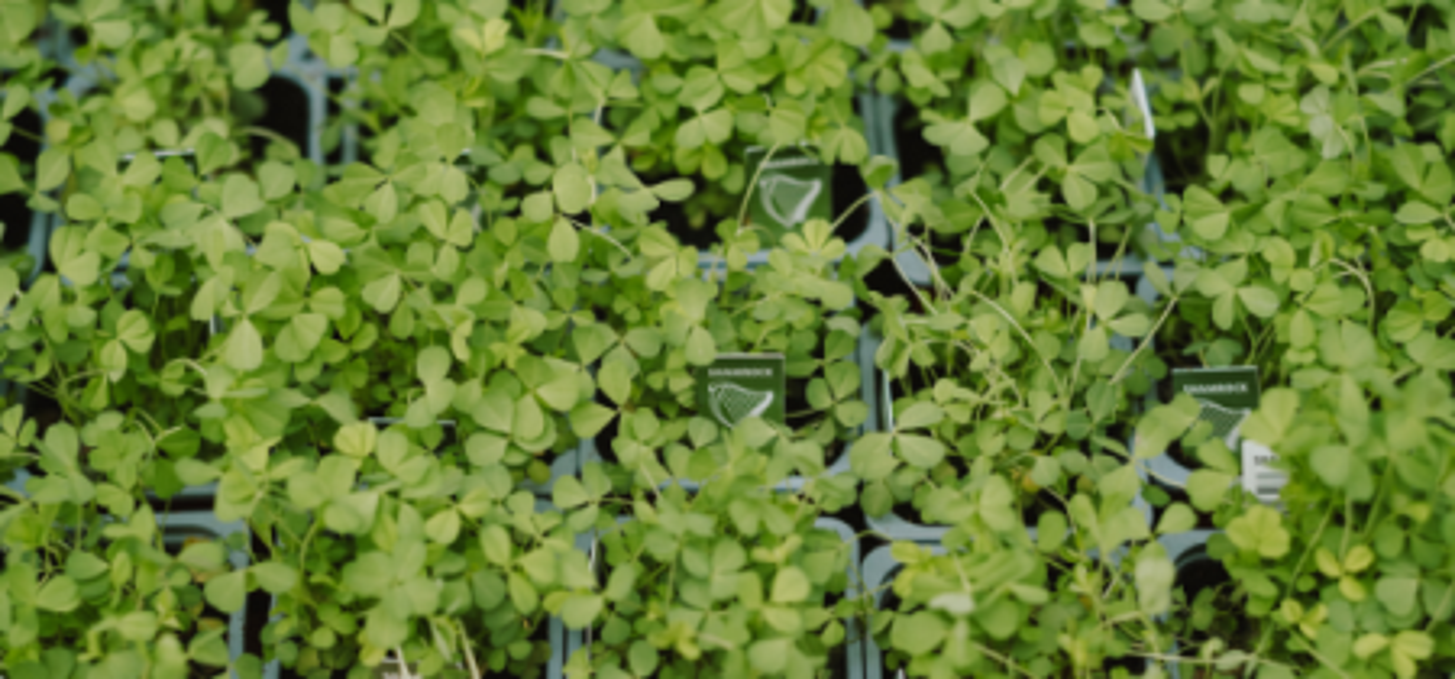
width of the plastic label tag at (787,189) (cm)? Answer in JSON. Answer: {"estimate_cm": 2.6}
